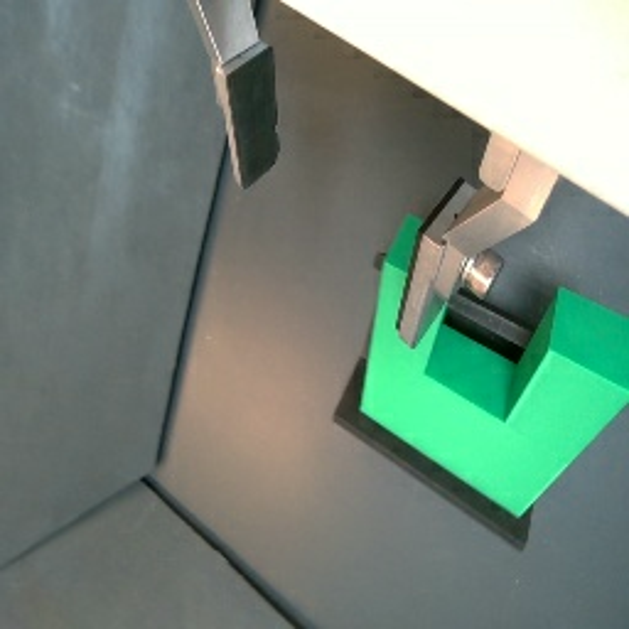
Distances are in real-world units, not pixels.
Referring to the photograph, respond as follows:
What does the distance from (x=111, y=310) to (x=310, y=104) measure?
197mm

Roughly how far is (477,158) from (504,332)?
9.0cm

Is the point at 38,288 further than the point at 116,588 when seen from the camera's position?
No

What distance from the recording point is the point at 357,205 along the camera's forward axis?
0.880ft

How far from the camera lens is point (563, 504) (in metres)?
0.232

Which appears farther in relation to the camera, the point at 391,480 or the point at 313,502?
the point at 313,502

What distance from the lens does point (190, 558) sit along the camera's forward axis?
1.084ft

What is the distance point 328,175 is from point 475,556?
0.723ft

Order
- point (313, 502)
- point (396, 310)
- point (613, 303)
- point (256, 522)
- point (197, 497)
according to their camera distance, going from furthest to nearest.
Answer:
point (197, 497)
point (256, 522)
point (313, 502)
point (613, 303)
point (396, 310)

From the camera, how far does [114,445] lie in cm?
33.5

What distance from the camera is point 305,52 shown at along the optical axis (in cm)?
27.5

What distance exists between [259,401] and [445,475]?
14.9 centimetres

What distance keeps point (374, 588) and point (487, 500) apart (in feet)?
0.365

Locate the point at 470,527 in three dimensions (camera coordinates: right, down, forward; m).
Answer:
(0.109, 0.107, 0.254)

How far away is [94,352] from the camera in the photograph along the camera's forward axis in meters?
0.310

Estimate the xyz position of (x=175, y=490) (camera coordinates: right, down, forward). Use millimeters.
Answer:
(-123, 123, 355)

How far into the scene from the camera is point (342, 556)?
0.292 metres

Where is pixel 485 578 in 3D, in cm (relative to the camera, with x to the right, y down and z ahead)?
(11.8, 13.2, 25.3)

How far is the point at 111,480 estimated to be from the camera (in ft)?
1.122

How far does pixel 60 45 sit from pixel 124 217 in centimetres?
9.1

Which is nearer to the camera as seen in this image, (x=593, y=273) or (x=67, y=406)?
(x=593, y=273)

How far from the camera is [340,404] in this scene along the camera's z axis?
0.250 m

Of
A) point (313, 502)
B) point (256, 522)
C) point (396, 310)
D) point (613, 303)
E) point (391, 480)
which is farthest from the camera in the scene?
point (256, 522)
